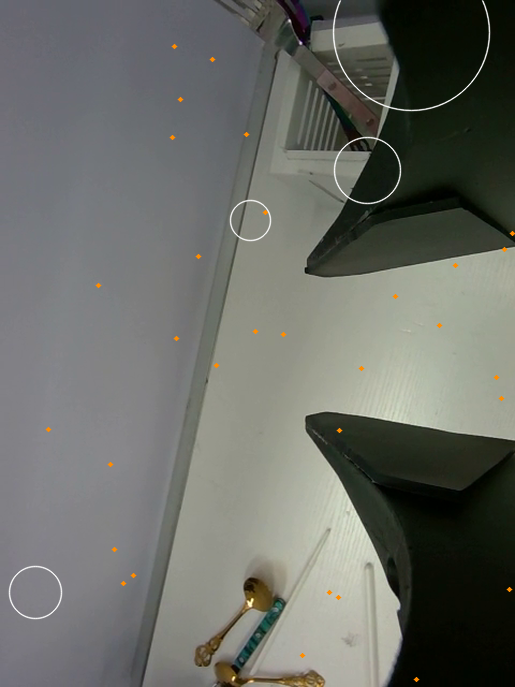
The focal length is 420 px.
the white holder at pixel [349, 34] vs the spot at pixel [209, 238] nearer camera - the white holder at pixel [349, 34]
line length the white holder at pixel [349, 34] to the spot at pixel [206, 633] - 676 mm
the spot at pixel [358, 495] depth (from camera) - 95 mm
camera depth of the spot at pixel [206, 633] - 560 mm
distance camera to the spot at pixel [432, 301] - 404 mm
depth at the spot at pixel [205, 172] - 489 mm
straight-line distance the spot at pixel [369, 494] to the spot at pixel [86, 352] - 387 mm
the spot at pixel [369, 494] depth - 88 mm
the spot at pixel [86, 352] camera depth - 422 mm
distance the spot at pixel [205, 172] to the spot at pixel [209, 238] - 78 mm
